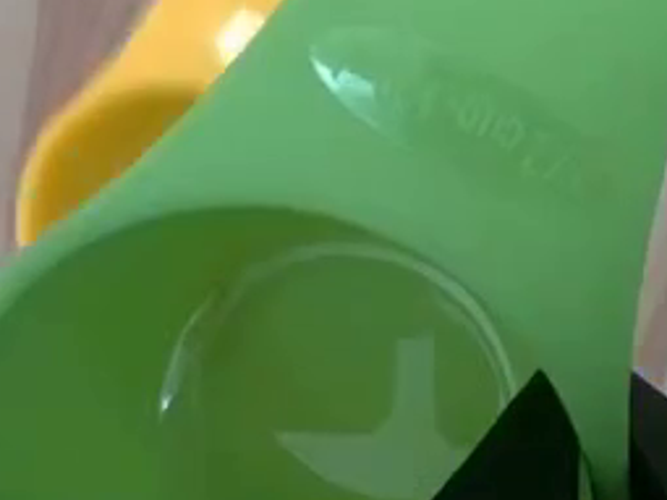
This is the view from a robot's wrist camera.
sensor-to-green cup at 317,307 distance	12.8 centimetres
measured depth of the point at 605,462	8.0 centimetres
3D distance between the point at 388,32 and the green cup at 317,307	5.8 centimetres
